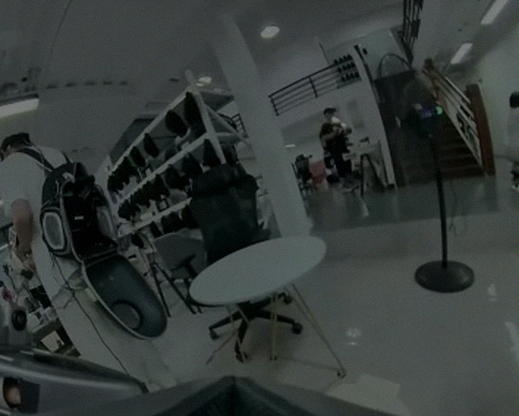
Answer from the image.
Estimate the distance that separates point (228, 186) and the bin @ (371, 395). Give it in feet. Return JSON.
{"estimate_ft": 4.5}
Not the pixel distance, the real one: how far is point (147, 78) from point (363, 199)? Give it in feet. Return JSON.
{"estimate_ft": 10.7}
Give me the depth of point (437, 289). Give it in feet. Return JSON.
{"estimate_ft": 3.7}
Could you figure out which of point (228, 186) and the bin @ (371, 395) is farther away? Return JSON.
{"estimate": "point (228, 186)"}
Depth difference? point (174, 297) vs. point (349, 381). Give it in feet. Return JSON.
{"estimate_ft": 5.2}
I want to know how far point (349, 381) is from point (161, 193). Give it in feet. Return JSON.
{"estimate_ft": 7.2}
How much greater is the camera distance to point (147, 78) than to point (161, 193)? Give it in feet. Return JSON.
{"estimate_ft": 1.3}
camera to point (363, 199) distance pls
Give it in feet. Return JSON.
{"estimate_ft": 9.9}
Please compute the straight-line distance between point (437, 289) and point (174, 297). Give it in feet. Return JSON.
{"estimate_ft": 8.4}
